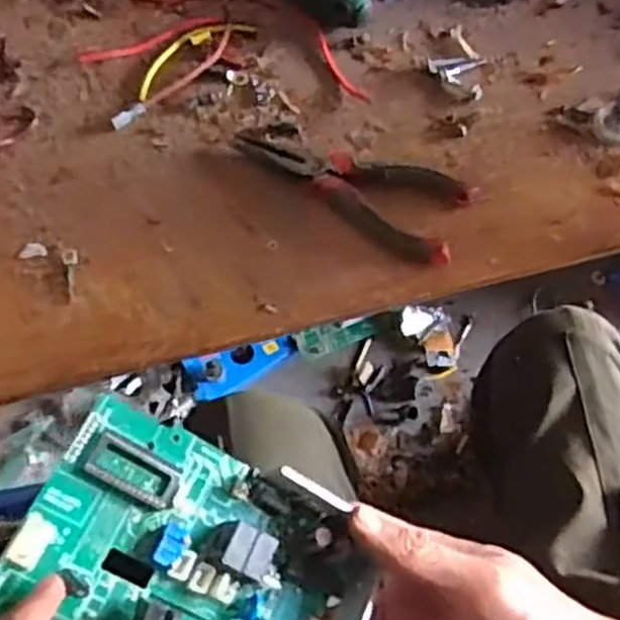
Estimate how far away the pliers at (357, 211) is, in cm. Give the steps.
Edges: (243, 132), (456, 207)
Physical span parallel to the image plane: about 13.8 cm
Span in the image = sqrt((456 - 243)^2 + (207 - 132)^2) = 226 px
Focal length: about 770 px
Distance = focal length * physical span / span in the image = 770 * 13.8 / 226 = 47.0 cm
